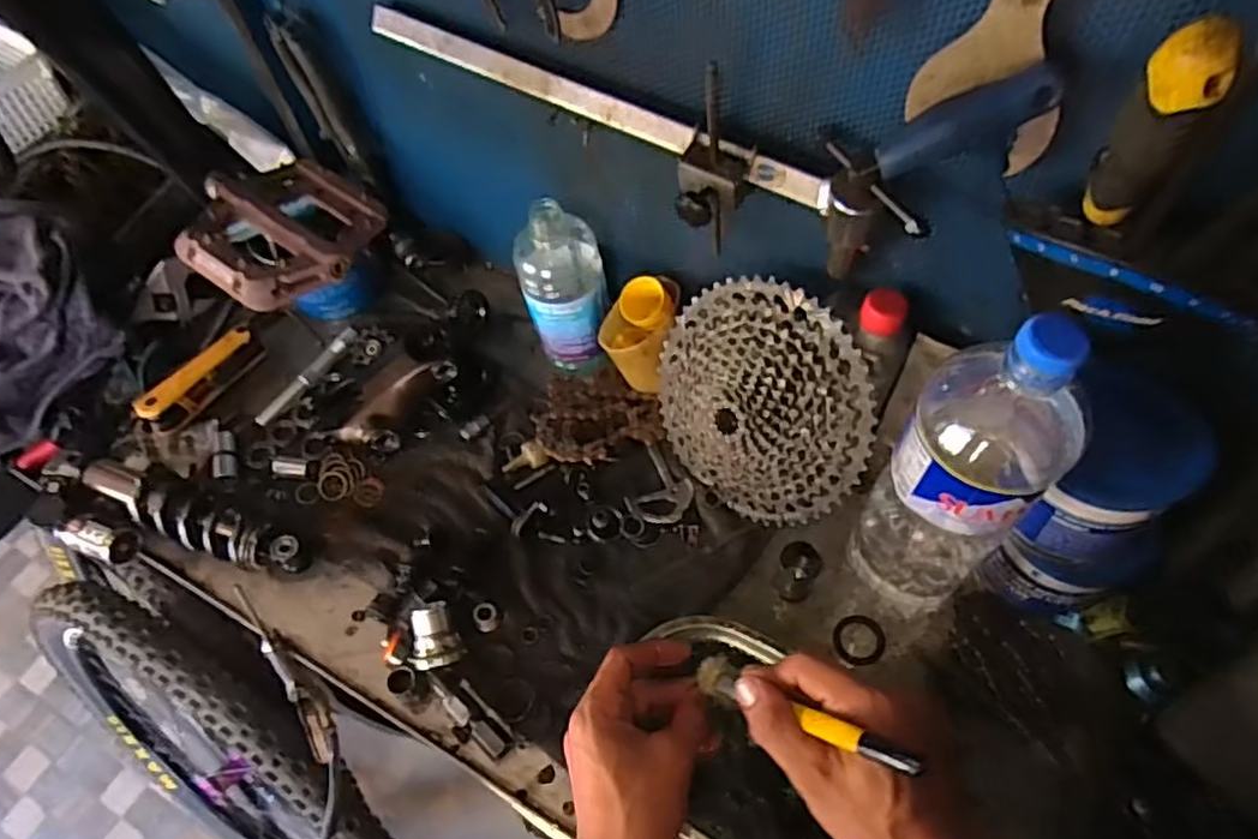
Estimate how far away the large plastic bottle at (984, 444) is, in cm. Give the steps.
Opposite edges: (1086, 332), (859, 575)
Physical size ≈ 21.1 cm
Apparent size = √((1086 − 859)² + (575 − 332)²) = 333 px
Focal length ≈ 740 px
Depth = focal length × physical size ÷ apparent size = 740 × 21.1 ÷ 333 = 46.9 cm
